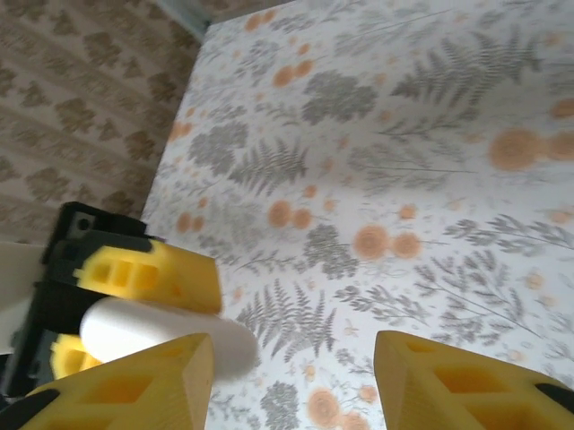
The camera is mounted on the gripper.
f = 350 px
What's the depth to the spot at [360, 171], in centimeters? I'd estimate 44.4 centimeters.
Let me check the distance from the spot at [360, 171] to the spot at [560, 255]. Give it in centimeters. Around 22.3 centimeters, point to point.
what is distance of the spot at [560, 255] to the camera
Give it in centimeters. Somewhere near 30.2 centimeters.
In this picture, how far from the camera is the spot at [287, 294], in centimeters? 45.8 centimeters from the camera.
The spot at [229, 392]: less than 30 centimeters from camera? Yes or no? No
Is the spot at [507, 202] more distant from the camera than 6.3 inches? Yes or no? Yes
